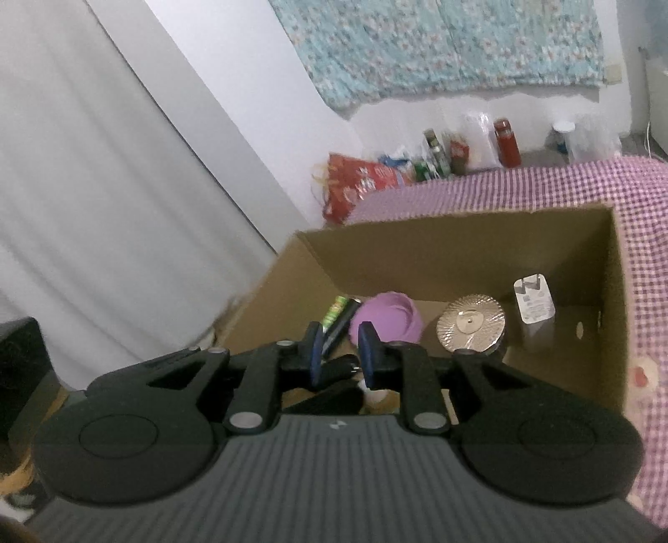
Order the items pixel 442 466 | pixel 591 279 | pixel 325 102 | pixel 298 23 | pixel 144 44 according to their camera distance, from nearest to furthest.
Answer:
pixel 442 466
pixel 591 279
pixel 144 44
pixel 298 23
pixel 325 102

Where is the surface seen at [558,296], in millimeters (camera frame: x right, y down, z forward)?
(196, 30, 231)

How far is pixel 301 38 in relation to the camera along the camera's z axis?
108.4 centimetres

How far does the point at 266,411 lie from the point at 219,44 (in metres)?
1.229

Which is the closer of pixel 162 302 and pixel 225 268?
pixel 162 302

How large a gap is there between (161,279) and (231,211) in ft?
1.445

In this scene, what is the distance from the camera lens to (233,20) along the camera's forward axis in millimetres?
890

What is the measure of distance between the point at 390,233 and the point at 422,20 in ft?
3.639

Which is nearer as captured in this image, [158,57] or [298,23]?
[158,57]

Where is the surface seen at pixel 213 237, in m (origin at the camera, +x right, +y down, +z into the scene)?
(-0.555, -0.112, 1.267)

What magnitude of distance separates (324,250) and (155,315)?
41.34 inches

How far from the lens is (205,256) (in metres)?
1.244

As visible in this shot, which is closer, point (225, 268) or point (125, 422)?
point (125, 422)

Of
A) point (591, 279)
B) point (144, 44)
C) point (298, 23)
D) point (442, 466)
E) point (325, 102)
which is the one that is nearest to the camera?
point (442, 466)

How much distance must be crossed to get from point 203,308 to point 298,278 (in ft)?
3.509

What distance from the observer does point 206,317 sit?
125.4 cm

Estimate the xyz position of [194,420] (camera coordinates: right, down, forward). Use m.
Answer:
(-0.031, 0.033, 0.054)

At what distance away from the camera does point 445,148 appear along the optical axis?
127.8 cm

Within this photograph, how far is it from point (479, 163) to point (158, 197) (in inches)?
53.28

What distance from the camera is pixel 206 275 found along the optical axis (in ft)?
4.109

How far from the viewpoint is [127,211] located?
95.9 cm

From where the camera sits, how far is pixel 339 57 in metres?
1.122

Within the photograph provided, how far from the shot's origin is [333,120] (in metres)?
1.357
